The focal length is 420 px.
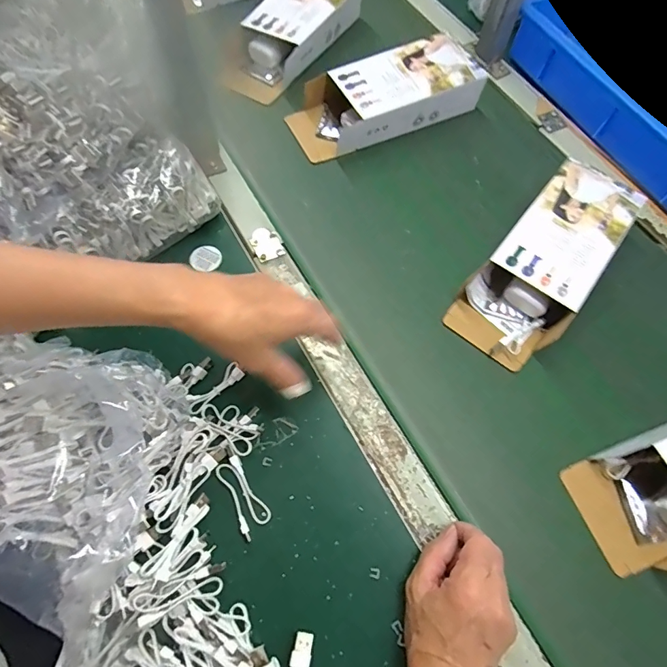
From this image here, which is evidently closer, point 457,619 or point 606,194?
point 457,619

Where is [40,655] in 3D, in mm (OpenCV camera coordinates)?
(-217, 239, 310)

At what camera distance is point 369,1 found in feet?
3.336

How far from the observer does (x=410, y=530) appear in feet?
1.212

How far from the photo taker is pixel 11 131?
350mm

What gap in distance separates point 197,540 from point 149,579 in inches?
1.77

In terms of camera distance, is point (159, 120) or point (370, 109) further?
point (370, 109)

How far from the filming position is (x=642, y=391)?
17.74 inches

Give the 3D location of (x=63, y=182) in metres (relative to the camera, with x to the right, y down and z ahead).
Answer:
(-0.247, -0.138, 0.382)

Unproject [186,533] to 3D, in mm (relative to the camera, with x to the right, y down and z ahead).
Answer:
(-123, 167, 347)

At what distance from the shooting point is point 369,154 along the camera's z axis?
1.819 feet

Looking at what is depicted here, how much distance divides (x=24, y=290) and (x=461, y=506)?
375 mm

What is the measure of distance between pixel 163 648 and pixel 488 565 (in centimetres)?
25.5

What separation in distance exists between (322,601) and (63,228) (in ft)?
1.309

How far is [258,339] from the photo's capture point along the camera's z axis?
300 mm

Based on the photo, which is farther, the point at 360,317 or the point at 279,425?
the point at 360,317

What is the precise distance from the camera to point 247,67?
23.98 inches

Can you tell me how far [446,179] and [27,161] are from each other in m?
0.460

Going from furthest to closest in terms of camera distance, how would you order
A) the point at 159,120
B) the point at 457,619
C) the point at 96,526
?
1. the point at 159,120
2. the point at 96,526
3. the point at 457,619

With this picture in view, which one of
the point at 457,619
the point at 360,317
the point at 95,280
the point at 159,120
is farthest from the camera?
the point at 360,317

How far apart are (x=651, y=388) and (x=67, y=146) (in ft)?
2.045

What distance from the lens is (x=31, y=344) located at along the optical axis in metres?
0.363

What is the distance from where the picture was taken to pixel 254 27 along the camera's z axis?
1.880 ft
